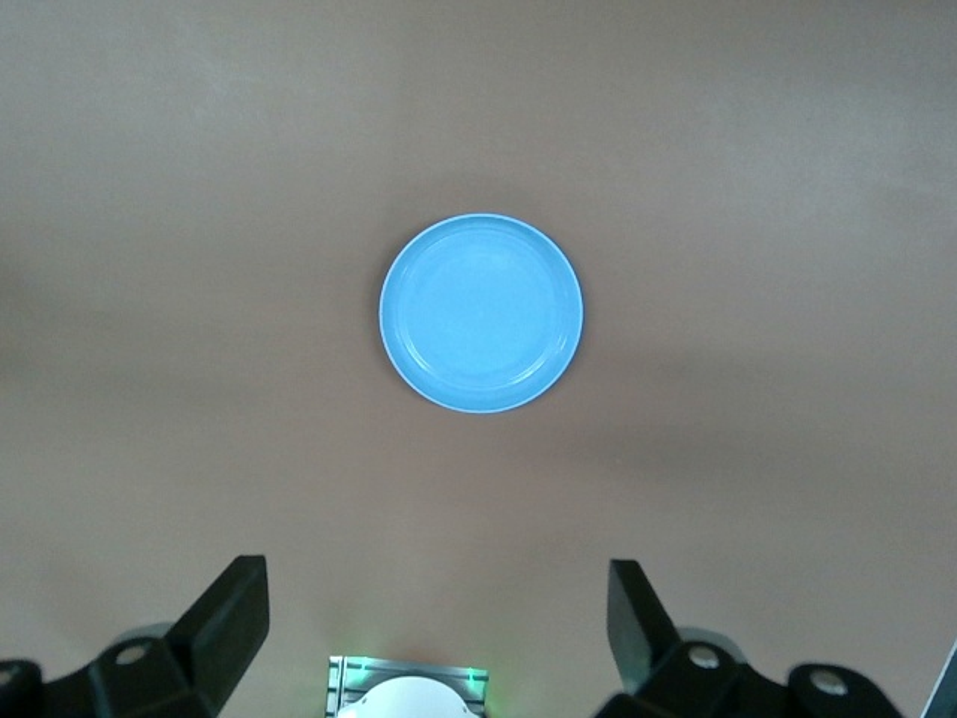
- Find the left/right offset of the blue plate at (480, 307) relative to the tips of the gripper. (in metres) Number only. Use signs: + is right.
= +0.013
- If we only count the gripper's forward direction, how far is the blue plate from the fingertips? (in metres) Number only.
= 0.423
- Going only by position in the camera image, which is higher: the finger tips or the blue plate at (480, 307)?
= the blue plate at (480, 307)
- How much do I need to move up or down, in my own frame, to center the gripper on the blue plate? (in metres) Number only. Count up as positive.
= +0.065
